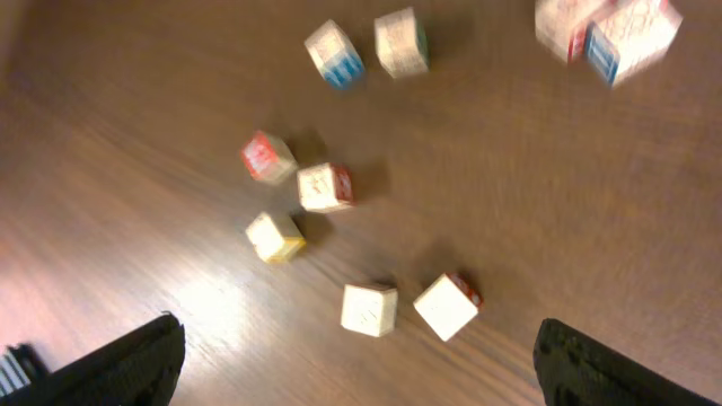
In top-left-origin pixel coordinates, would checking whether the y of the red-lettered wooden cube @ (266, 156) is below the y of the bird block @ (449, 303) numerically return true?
yes
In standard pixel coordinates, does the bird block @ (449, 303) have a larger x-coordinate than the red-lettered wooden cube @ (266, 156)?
yes
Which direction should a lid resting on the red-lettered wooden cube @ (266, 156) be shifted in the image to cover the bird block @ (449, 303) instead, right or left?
right
